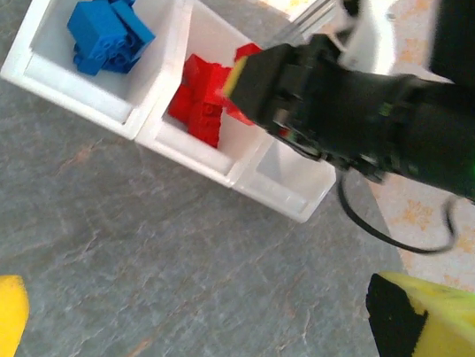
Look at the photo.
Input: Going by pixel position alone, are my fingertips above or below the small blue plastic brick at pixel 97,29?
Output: below
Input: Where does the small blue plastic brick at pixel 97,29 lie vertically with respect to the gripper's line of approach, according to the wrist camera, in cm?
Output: up: 4.5
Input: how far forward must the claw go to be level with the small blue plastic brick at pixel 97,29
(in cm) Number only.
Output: 24.8
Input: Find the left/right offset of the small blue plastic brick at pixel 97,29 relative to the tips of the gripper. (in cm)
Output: left: 8.5
